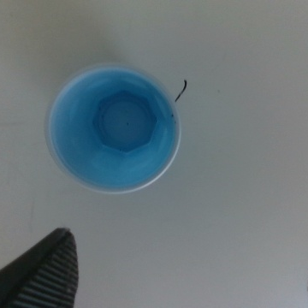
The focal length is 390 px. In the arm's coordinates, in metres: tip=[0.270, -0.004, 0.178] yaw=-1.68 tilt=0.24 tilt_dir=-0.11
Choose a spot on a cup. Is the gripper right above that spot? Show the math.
Cup: at (115, 128)
Where the gripper would land: (183, 166)
Offset right in the image ≈ -0.053 m
Offset up in the image ≈ 0.029 m
Image right, in the arm's axes = (cos(yaw), sin(yaw)) = (cos(-1.68), sin(-1.68)) = (-0.109, -0.994)
Image up, in the arm's axes = (-sin(yaw), cos(yaw)) = (0.994, -0.109)
Move = offset right · image right + offset up · image up = -0.053 · (-0.109, -0.994) + 0.029 · (0.994, -0.109) = (0.035, 0.050) m
New position = tip + move = (0.270, -0.004) + (0.035, 0.050) = (0.305, 0.046) m
Length of the move = √(0.035² + 0.050²) = 0.061 m
Lined up (within 0.02 m)? 0.061 ≥ 0.02, so no
